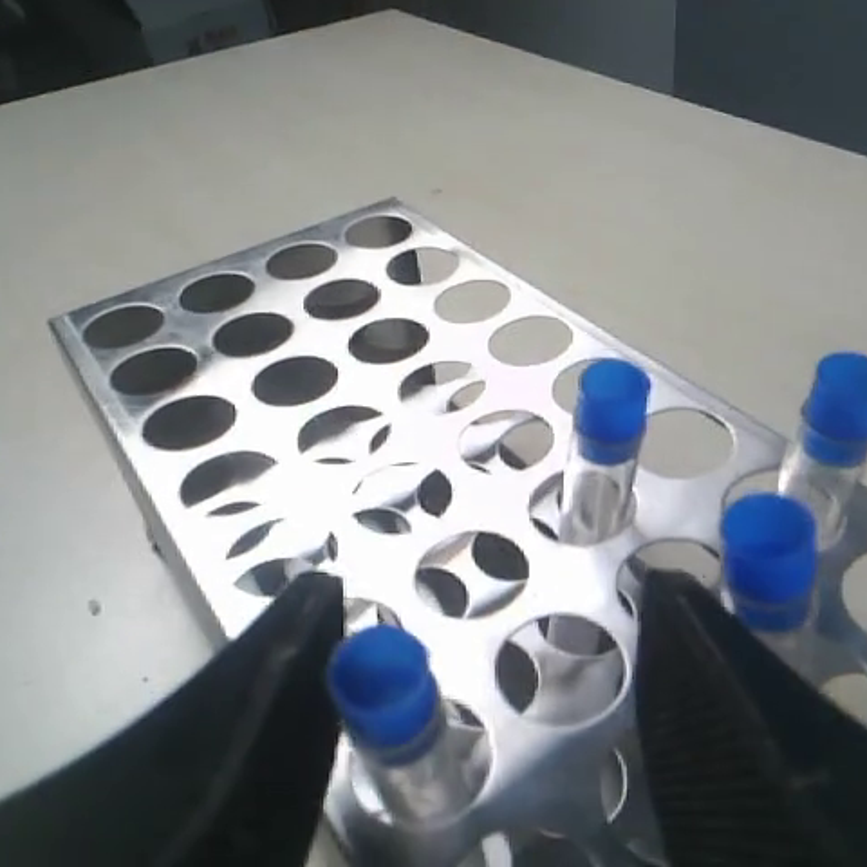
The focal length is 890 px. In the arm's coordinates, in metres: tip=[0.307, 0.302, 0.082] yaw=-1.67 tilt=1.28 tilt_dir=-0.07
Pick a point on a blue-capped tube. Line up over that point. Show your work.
Blue-capped tube: pixel (851, 396)
Spot straight below the gripper: (510, 747)
Gap right in the picture ≈ 0.056 m
Gap up in the picture ≈ 0.032 m
Picture right, in the arm's axes = (cos(yaw), sin(yaw)) = (cos(-1.67), sin(-1.67)) = (-0.099, -0.995)
Picture up, in the arm's axes = (-sin(yaw), cos(yaw)) = (0.995, -0.099)
Move = gap right × picture right + gap up × picture up = 0.056 × (-0.099, -0.995) + 0.032 × (0.995, -0.099) = (0.026, -0.059) m
Goal = tip + move = (0.307, 0.302) + (0.026, -0.059) = (0.333, 0.243) m
Distance to move = √(0.026² + (-0.059)²) = 0.064 m
Lined up already (within 0.02 m)? 0.064 ≥ 0.02, so no
